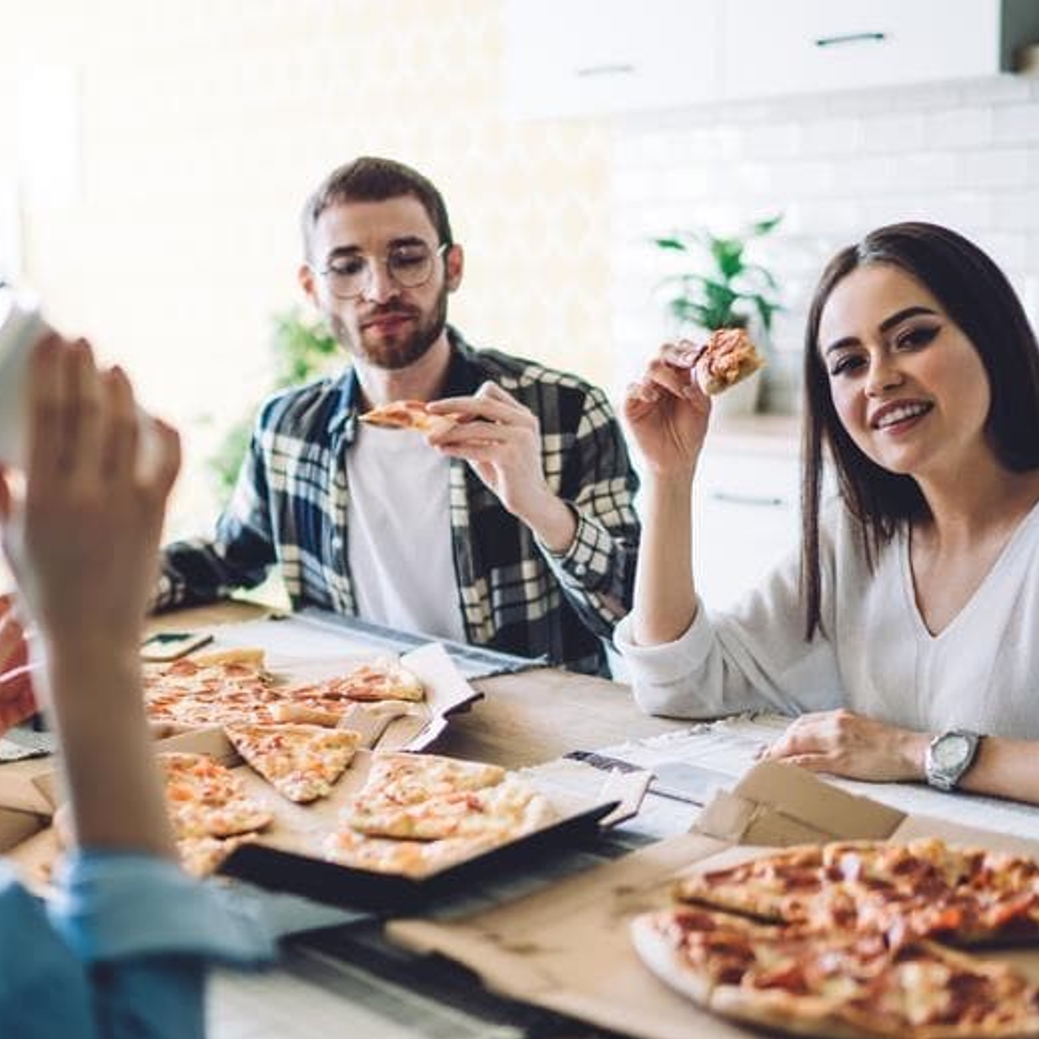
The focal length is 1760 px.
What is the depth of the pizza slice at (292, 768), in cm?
182.5
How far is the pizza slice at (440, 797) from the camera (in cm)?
162.1
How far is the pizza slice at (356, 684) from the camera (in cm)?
214.3
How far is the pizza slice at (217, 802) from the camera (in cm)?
169.4
